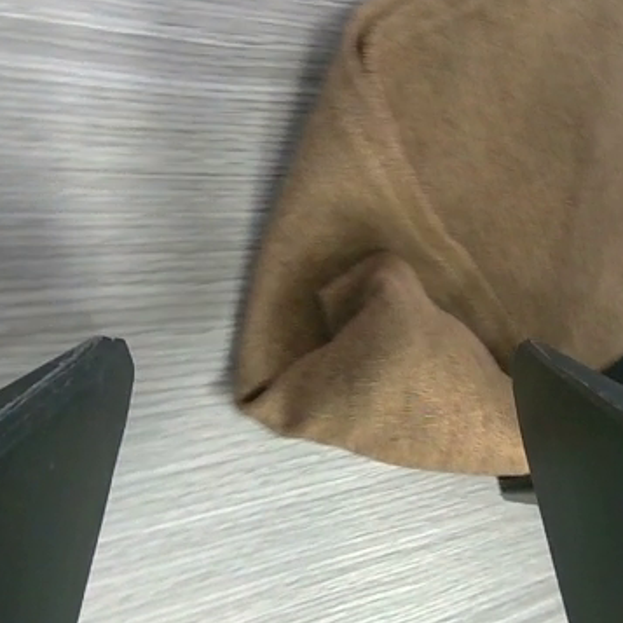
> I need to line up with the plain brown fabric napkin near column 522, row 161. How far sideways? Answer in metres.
Right: 0.066 metres
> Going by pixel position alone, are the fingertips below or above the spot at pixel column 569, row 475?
Above
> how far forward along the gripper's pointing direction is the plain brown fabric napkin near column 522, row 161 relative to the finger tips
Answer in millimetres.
Around 93 millimetres
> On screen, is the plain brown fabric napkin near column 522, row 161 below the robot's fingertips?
No
